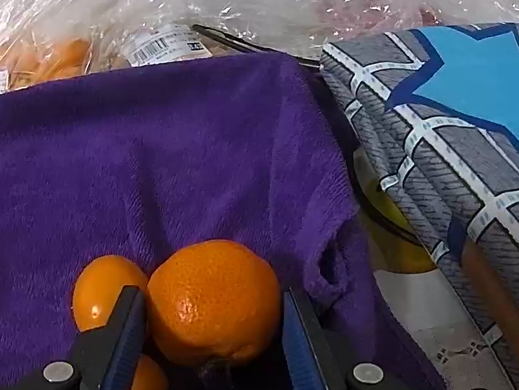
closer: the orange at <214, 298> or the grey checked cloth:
the orange
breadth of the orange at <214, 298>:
3.8 cm
